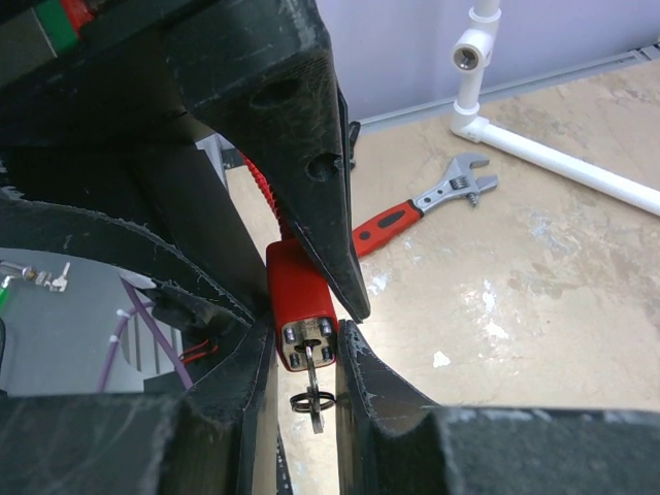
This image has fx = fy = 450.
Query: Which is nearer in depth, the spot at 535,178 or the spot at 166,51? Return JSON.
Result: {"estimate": "spot at 166,51"}
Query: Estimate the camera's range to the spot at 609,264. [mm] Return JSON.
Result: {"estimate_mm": 516}
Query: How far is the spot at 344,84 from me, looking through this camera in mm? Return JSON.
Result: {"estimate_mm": 655}
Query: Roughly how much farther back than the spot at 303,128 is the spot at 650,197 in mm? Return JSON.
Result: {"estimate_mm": 440}
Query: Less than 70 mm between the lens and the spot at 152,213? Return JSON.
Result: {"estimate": false}
